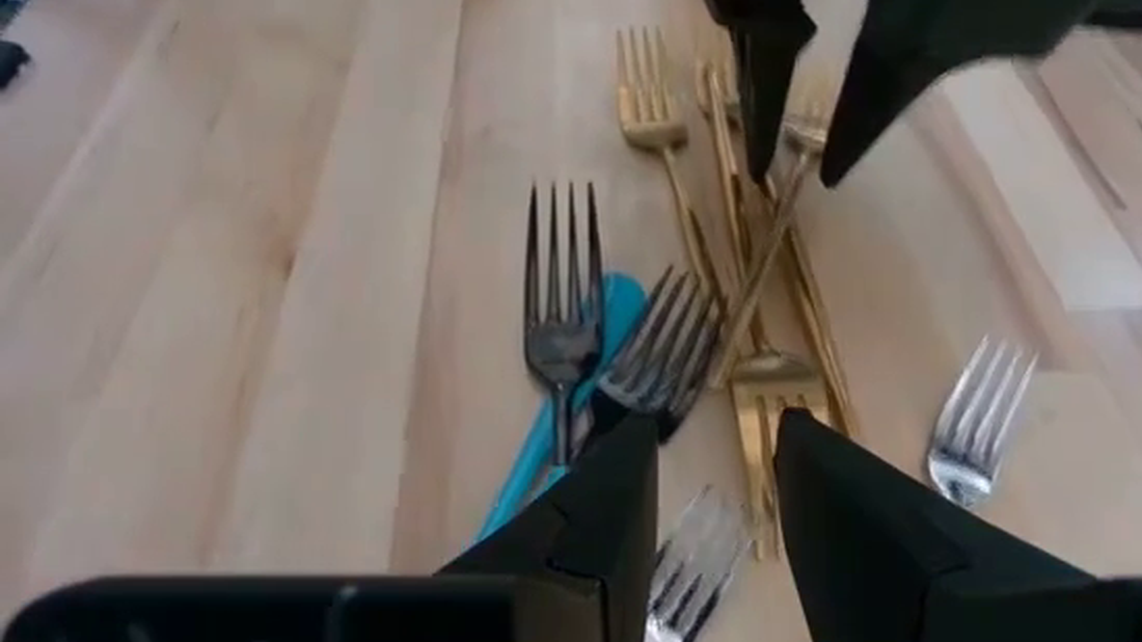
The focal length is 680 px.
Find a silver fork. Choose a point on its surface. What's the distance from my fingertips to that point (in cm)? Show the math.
Where the fingertips would meet: at (726, 434), depth: about 10.9 cm
Silver fork: at (966, 451), depth: about 21.0 cm
Forward = object depth - fingertip depth = 21.0 - 10.9 = 10.1 cm
Right of the fingertips: about 8.5 cm
Down from the fingertips: about 2.3 cm
Distance = sqrt(forward^2 + right^2 + down^2) = sqrt(10.1^2 + 8.5^2 + 2.3^2) = 13.4 cm
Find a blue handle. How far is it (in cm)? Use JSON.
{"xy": [626, 296], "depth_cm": 23.1}
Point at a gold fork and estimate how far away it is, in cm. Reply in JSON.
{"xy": [653, 125], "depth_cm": 28.0}
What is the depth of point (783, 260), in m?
0.250
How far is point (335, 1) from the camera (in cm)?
32.7
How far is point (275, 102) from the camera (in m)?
0.280
